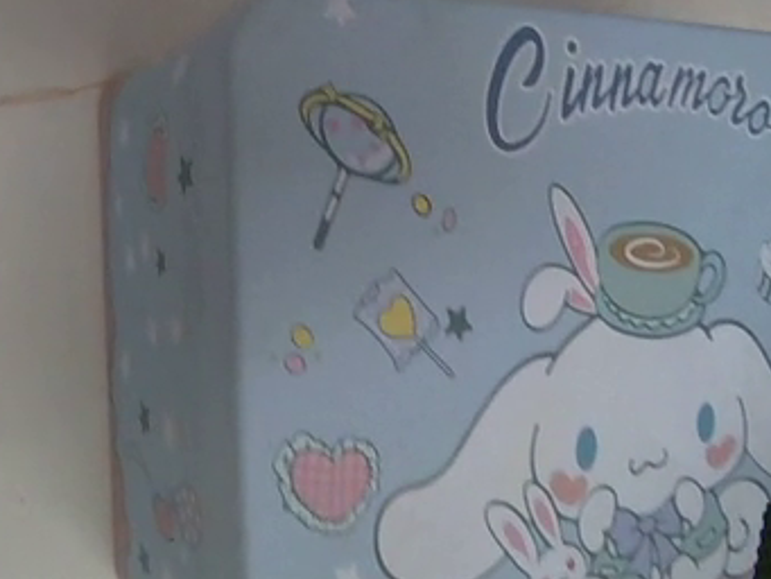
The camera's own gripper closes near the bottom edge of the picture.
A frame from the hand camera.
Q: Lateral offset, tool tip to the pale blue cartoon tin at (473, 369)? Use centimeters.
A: 3 to the right
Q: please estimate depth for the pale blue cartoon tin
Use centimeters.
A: 15
